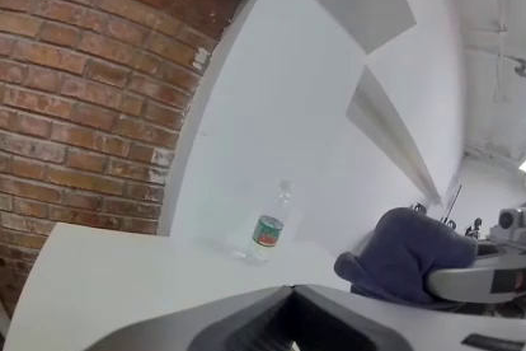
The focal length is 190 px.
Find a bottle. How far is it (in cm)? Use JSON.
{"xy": [269, 225], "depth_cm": 43.1}
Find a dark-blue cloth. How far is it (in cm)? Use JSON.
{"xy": [408, 246], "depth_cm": 12.5}
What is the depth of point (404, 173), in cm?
164.2
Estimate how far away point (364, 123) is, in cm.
96.4
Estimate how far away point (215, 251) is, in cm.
43.8
